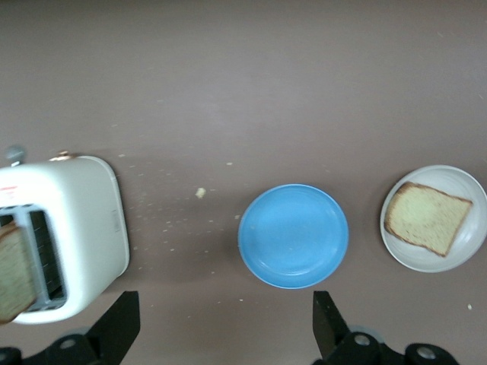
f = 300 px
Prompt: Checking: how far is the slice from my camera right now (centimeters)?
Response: 52.9 cm

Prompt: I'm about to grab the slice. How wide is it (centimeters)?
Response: 14.0 cm

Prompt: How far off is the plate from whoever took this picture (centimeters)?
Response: 54.6 cm

